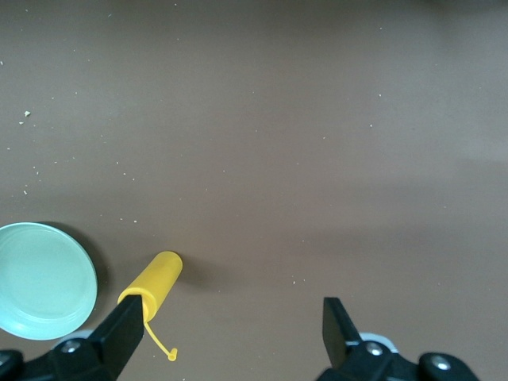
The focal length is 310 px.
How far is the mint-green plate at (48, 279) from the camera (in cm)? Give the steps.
True size ≈ 18.8 cm
Opposite edges: (48, 226), (48, 339)
Size in pixels = 339 - 226 = 113 px
Depth = focal length * true size / size in pixels = 310 * 18.8 / 113 = 51.6 cm
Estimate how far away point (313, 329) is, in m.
0.52
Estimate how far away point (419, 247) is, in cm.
49.1
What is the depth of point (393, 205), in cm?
48.0
